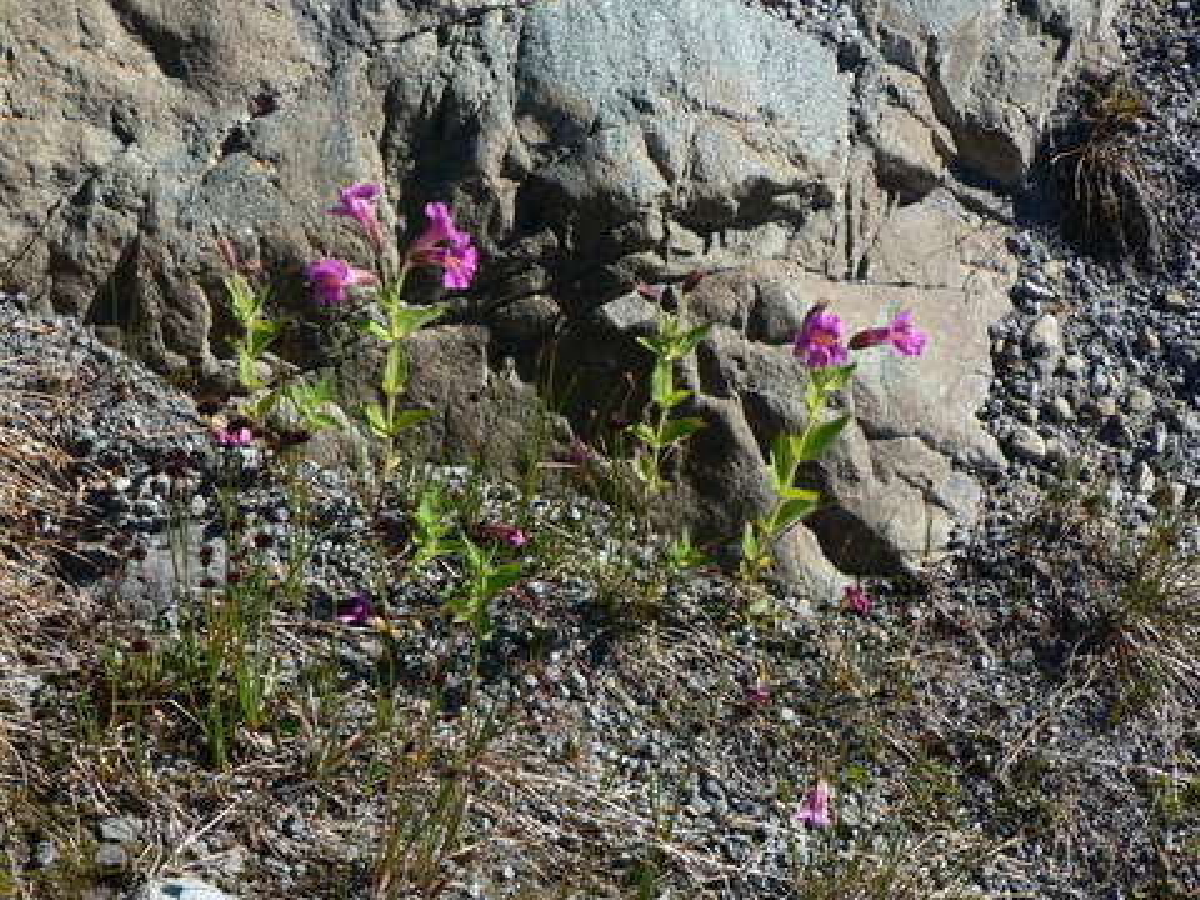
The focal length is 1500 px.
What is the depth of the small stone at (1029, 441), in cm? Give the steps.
Endpoints: (1008, 434), (1046, 453)
True size: about 13.5 cm
Size in pixels = sqrt((1046 - 1008)^2 + (453 - 434)^2) = 42 px
Depth = focal length * true size / size in pixels = 1500 * 13.5 / 42 = 482.1 cm
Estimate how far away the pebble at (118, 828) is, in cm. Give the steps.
Endpoints: (98, 828), (143, 828)
True size: about 9.2 cm
Size in pixels = 143 - 98 = 45 px
Depth = focal length * true size / size in pixels = 1500 * 9.2 / 45 = 306.7 cm
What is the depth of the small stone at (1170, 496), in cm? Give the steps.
Endpoints: (1151, 495), (1186, 495)
True size: about 10.9 cm
Size in pixels = 1186 - 1151 = 35 px
Depth = focal length * true size / size in pixels = 1500 * 10.9 / 35 = 467.1 cm
